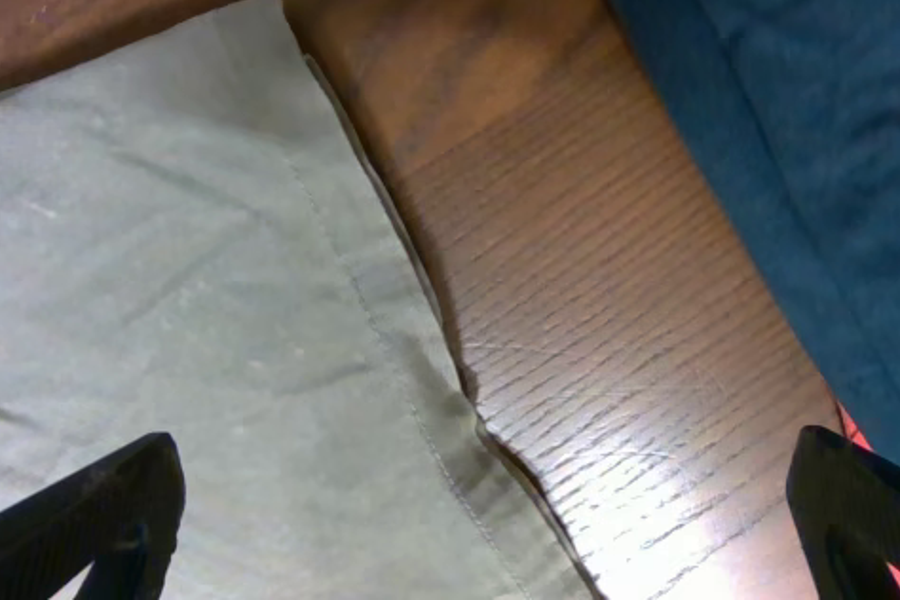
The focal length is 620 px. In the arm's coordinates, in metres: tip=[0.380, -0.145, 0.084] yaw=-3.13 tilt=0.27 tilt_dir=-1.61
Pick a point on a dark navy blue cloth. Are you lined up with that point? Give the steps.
Dark navy blue cloth: pixel (862, 46)
Spot straight below the gripper: (477, 320)
Error right in the image: about 0.101 m
Error up in the image: about 0.079 m
Image right, in the arm's axes = (cos(yaw), sin(yaw)) = (cos(-3.13), sin(-3.13)) = (-1.000, -0.012)
Image up, in the arm's axes = (-sin(yaw), cos(yaw)) = (0.012, -1.000)
Move = error right * image right + error up * image up = 0.101 * (-1.000, -0.012) + 0.079 * (0.012, -1.000) = (-0.100, -0.080) m
Goal = tip + move = (0.380, -0.145) + (-0.100, -0.080) = (0.280, -0.225) m
Length of the move = sqrt((-0.100)^2 + (-0.080)^2) = 0.128 m
Lined up (within 0.02 m)? 0.128 >= 0.02, so no
